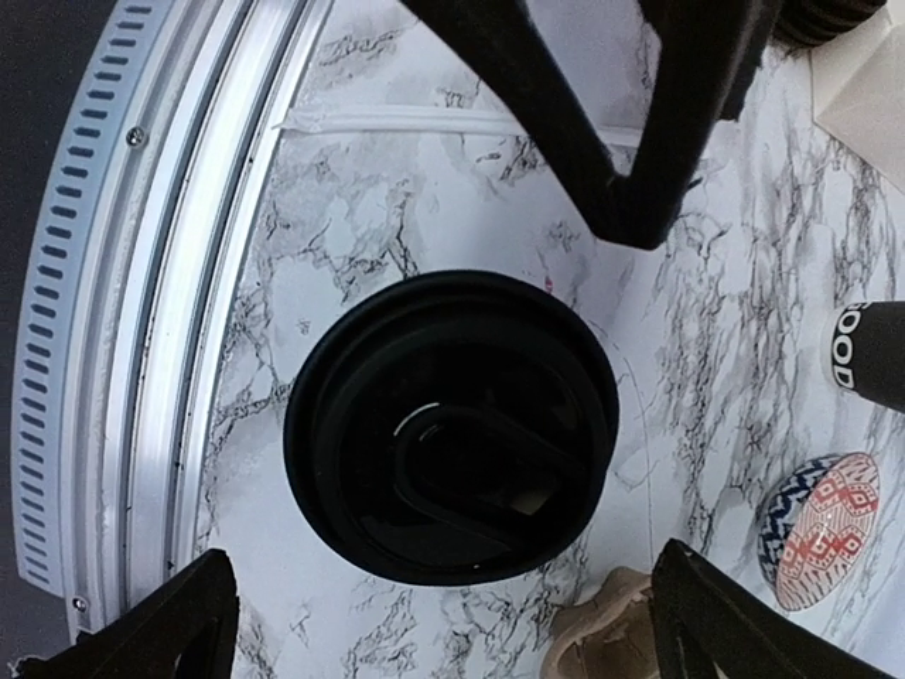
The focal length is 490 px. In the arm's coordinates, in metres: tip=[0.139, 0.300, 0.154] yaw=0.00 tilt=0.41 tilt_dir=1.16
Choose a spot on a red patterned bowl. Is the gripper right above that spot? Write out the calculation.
Red patterned bowl: at (827, 538)
Spot straight below the gripper: (431, 539)
Error right in the picture ≈ 0.317 m
Error up in the picture ≈ -0.120 m
Picture right, in the arm's axes = (cos(yaw), sin(yaw)) = (cos(0.00), sin(0.00)) = (1.000, 0.000)
Picture up, in the arm's axes = (-sin(yaw), cos(yaw)) = (0.000, 1.000)
Move = error right · picture right + error up · picture up = 0.317 · (1.000, 0.000) + (-0.120) · (0.000, 1.000) = (0.317, -0.120) m
Target = tip + move = (0.139, 0.300) + (0.317, -0.120) = (0.456, 0.180) m
Length of the move = √(0.317² + (-0.120)²) = 0.339 m
Lined up (within 0.02 m)? 0.339 ≥ 0.02, so no
